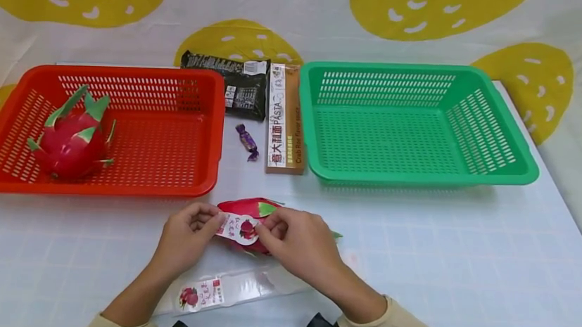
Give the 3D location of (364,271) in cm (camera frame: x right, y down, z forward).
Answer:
(11.2, 18.6, 53.5)

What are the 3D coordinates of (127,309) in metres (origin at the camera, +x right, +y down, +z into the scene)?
(-0.182, 0.182, 0.352)

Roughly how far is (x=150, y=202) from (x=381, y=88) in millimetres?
497

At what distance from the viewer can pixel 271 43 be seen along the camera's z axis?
2.178 feet

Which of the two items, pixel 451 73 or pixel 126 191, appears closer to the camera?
pixel 126 191

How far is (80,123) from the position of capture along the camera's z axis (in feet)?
1.599

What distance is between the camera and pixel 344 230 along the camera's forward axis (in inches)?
22.29

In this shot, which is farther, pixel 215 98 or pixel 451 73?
pixel 451 73

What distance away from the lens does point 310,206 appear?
0.575 metres

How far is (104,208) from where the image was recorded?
0.508 metres

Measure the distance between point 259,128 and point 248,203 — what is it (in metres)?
0.217

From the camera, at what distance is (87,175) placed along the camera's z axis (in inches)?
20.85

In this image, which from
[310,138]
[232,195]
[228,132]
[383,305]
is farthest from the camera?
[228,132]

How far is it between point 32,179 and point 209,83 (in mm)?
348

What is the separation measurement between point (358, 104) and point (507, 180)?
293mm

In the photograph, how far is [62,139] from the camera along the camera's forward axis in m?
0.458

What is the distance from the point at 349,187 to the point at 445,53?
38.8 cm

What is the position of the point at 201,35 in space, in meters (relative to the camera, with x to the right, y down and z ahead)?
(-0.186, -0.296, 0.648)

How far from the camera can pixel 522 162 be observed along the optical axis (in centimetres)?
55.5

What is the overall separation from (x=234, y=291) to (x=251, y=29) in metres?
0.529

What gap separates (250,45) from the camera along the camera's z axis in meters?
0.668

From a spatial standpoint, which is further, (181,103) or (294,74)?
(294,74)

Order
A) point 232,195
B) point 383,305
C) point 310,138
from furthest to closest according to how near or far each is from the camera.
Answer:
point 232,195
point 310,138
point 383,305
